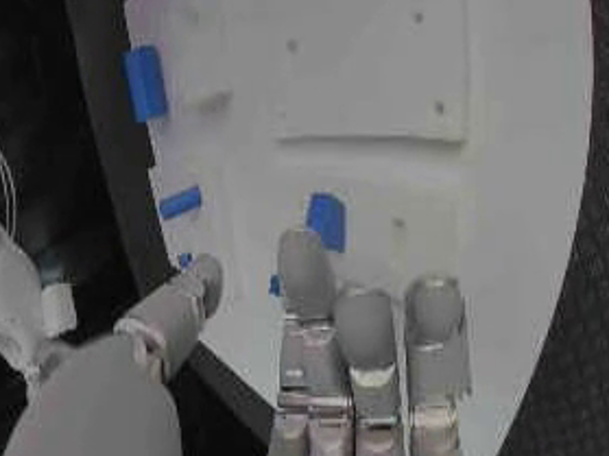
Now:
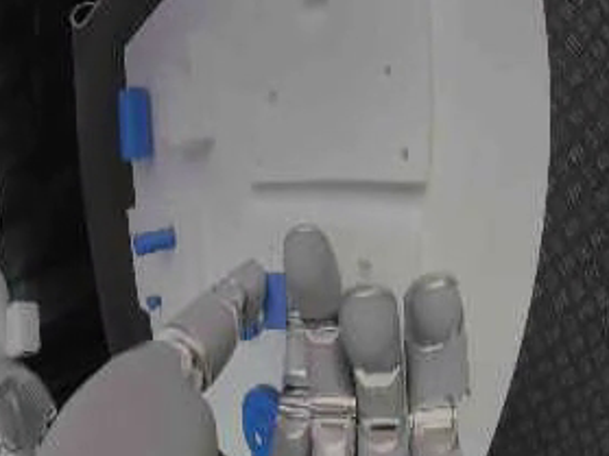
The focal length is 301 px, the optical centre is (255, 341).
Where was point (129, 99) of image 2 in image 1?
[136, 59]
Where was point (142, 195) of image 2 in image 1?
[162, 154]
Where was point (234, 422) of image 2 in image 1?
[273, 370]
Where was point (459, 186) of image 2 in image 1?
[497, 144]
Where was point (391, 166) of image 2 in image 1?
[426, 121]
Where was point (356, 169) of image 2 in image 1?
[388, 124]
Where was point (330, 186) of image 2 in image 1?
[361, 140]
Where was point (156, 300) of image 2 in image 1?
[187, 257]
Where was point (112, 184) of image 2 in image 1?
[128, 146]
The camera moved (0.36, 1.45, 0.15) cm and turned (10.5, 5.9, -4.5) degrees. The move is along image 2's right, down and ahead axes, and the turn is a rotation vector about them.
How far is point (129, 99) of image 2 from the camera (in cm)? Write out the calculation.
Match in image 1: (136, 59)
Lens distortion: too large to triangulate
Depth by eye: about 24.0 cm
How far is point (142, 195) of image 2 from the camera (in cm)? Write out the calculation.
Match in image 1: (162, 154)
Lens distortion: too large to triangulate
Depth by eye: about 31.7 cm
